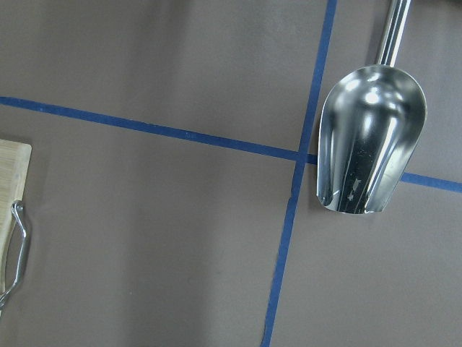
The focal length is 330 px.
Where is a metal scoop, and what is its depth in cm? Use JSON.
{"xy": [374, 111], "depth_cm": 32.6}
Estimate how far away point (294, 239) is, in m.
0.356
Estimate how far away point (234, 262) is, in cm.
35.7
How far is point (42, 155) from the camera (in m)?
0.364
